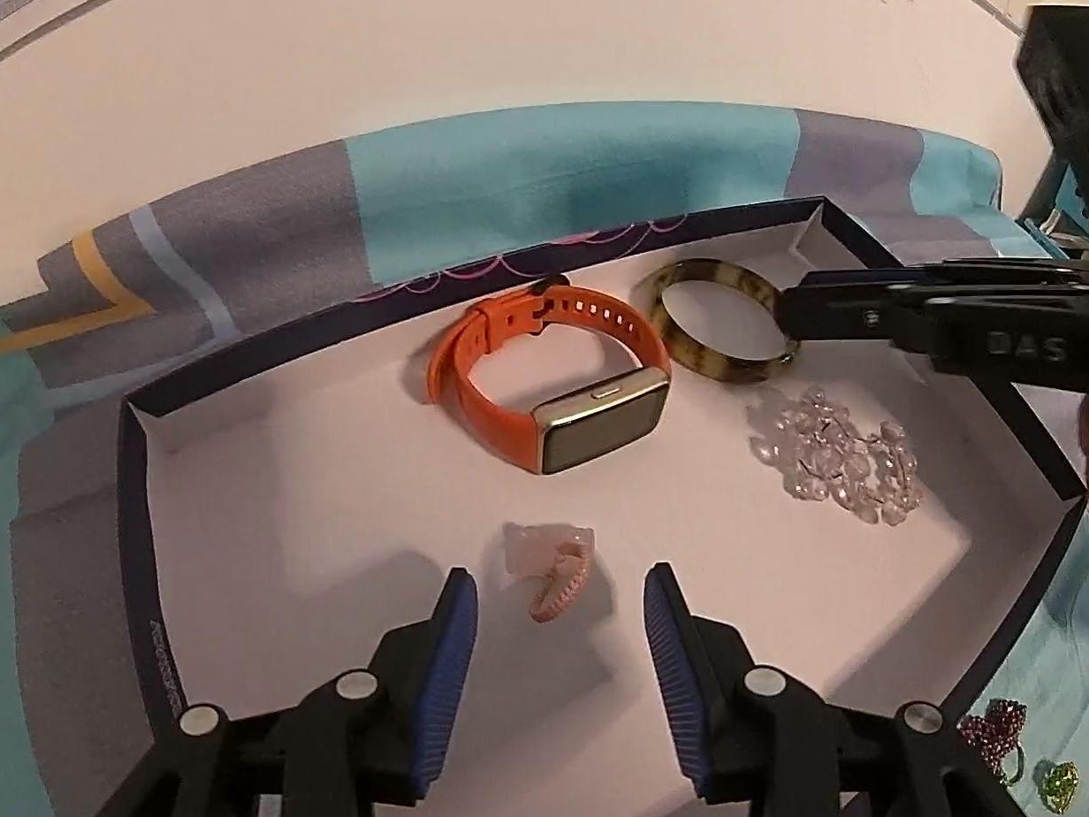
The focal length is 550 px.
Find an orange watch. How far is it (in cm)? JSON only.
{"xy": [609, 413], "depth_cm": 14.7}
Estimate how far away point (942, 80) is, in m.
0.289
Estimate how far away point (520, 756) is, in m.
0.115
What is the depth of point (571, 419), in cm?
14.1
